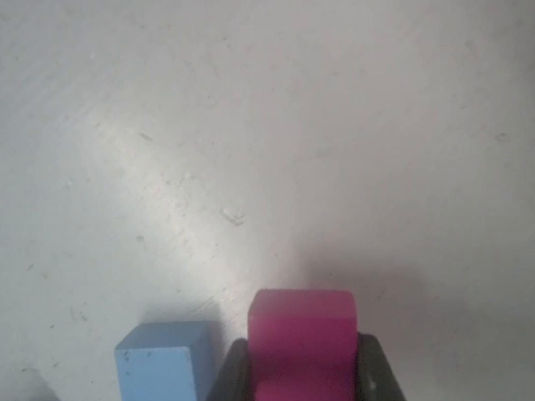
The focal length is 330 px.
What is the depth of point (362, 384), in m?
0.07
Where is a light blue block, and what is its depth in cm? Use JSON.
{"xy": [164, 358], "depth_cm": 10.3}
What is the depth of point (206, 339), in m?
0.11
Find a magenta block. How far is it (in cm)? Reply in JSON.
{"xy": [301, 323], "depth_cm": 7.9}
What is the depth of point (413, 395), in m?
0.11
